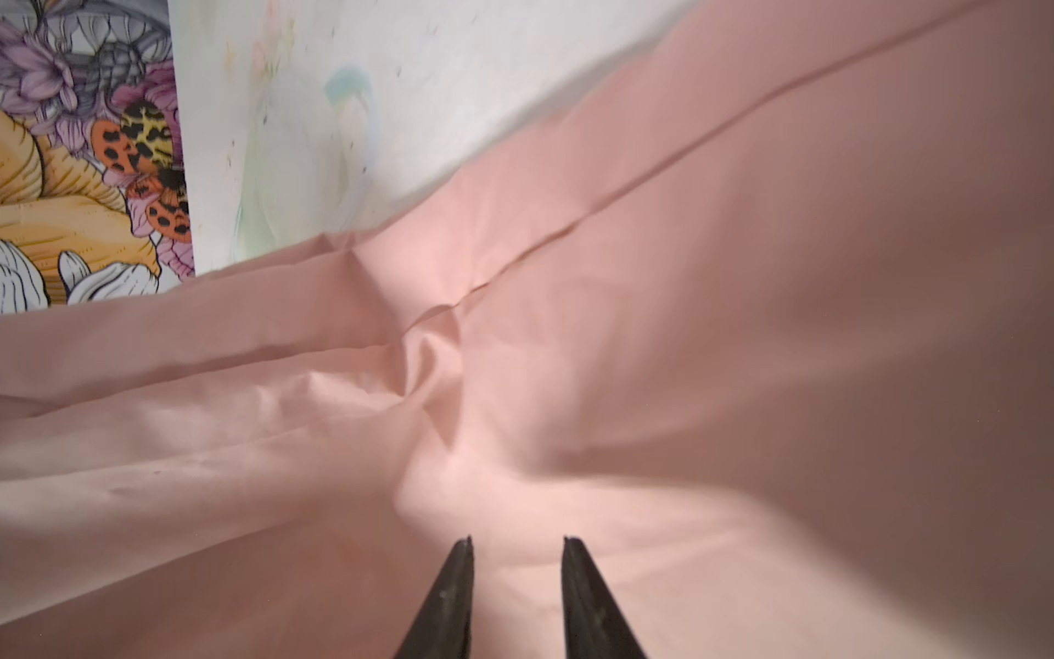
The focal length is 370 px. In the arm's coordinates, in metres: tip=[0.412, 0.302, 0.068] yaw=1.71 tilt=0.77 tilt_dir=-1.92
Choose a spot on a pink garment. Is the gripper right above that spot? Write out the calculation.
Pink garment: pixel (788, 442)
Spot straight below the gripper: (603, 483)
Error right in the image ~ 0.051 m
Error up in the image ~ 0.025 m
Image right, in the arm's axes = (cos(yaw), sin(yaw)) = (cos(1.71), sin(1.71)) = (-0.139, 0.990)
Image up, in the arm's axes = (-sin(yaw), cos(yaw)) = (-0.990, -0.139)
Move = error right * image right + error up * image up = 0.051 * (-0.139, 0.990) + 0.025 * (-0.990, -0.139) = (-0.032, 0.047) m
New position = tip + move = (0.412, 0.302) + (-0.032, 0.047) = (0.380, 0.349) m
Distance to move = sqrt((-0.032)**2 + 0.047**2) = 0.057 m
Lined up (within 0.02 m)? 0.057 >= 0.02, so no
